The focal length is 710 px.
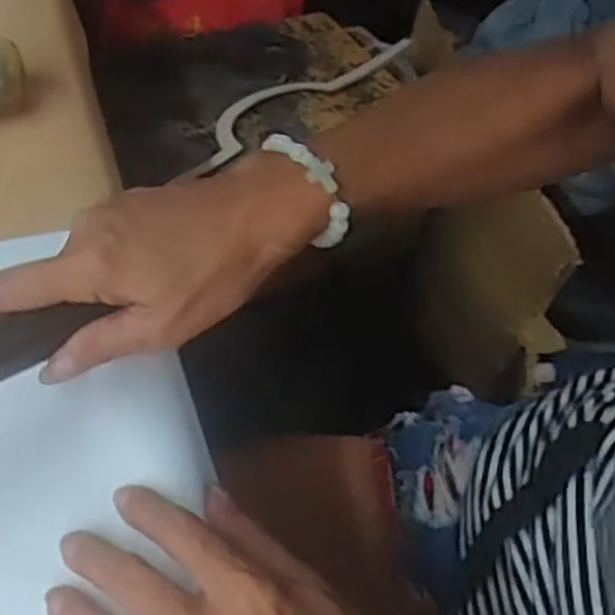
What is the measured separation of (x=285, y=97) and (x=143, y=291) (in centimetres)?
45.8

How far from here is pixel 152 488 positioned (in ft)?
1.03

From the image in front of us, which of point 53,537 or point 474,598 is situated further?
point 474,598

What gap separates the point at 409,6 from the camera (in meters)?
1.34

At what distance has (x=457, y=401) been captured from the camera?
563 mm

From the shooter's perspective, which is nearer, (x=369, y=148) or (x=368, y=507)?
(x=369, y=148)

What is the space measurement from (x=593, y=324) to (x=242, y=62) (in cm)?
48.0

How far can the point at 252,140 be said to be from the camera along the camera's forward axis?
2.082ft

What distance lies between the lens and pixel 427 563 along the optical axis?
45.6cm

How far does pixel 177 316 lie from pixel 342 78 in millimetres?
502

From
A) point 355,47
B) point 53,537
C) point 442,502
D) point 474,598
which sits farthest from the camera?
point 355,47

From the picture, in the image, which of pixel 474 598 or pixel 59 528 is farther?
pixel 474 598

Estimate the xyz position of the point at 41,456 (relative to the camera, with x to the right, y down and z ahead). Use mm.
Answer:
(-116, 65, 311)

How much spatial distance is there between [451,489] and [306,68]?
0.45 metres

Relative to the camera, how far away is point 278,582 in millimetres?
276

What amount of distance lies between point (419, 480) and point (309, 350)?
1.195ft

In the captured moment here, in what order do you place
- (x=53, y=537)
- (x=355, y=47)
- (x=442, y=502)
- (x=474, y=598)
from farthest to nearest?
1. (x=355, y=47)
2. (x=442, y=502)
3. (x=474, y=598)
4. (x=53, y=537)

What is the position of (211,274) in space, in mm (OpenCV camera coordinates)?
(-38, -13, 281)

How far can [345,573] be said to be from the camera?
18.04 inches

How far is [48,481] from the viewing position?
1.014 feet

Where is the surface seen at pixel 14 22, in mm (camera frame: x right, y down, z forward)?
(-227, -220, 496)

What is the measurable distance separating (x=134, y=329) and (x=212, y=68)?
499mm

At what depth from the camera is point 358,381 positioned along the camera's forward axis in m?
0.85
